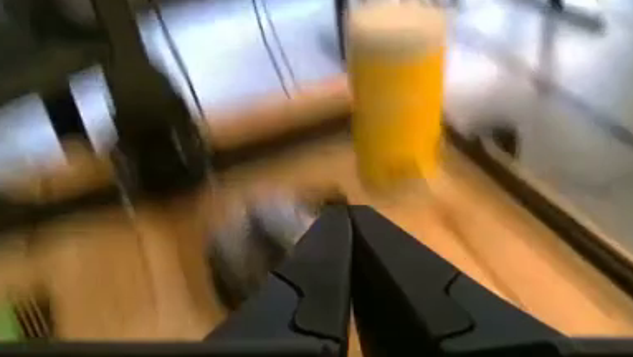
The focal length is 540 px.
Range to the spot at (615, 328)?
48.2cm
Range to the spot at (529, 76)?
255.5cm
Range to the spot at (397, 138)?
59.1cm
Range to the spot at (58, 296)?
57.4cm
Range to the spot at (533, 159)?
205.2cm
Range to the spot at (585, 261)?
54.3cm
